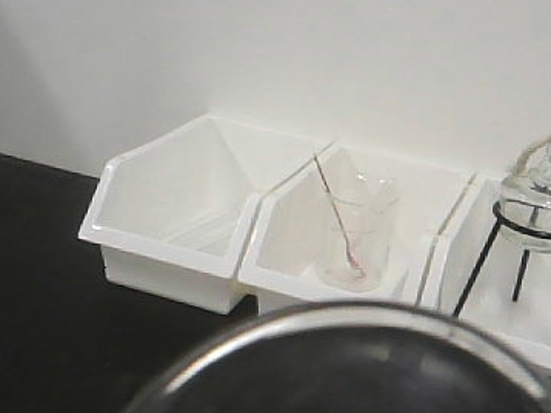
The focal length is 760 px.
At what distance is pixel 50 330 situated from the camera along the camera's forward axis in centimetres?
66.6

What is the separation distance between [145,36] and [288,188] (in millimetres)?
298

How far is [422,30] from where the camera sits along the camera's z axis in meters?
0.744

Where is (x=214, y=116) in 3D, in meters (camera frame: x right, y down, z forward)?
(-0.067, -0.101, 0.871)

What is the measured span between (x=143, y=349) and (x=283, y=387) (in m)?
0.560

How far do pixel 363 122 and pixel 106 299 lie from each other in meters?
0.315

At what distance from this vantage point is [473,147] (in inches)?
30.07

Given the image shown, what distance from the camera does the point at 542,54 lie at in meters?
0.703

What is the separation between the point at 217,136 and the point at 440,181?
10.03 inches

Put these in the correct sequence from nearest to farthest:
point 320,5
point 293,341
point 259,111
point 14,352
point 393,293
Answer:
1. point 293,341
2. point 14,352
3. point 393,293
4. point 320,5
5. point 259,111

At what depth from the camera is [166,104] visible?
90.1 cm

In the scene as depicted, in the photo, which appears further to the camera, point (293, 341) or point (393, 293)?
point (393, 293)

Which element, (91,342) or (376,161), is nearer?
(91,342)

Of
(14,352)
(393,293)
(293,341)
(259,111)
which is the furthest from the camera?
(259,111)

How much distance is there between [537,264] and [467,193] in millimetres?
102

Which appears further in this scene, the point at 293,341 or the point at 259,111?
the point at 259,111

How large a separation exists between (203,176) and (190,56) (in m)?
0.134

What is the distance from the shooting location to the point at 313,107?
2.701ft

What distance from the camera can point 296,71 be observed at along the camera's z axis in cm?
81.7

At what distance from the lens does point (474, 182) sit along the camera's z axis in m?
0.749

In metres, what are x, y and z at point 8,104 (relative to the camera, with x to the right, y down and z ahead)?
(-0.329, -0.127, 0.999)

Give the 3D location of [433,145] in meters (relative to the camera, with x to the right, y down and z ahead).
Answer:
(0.164, -0.064, 0.781)

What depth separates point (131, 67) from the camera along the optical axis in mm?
902
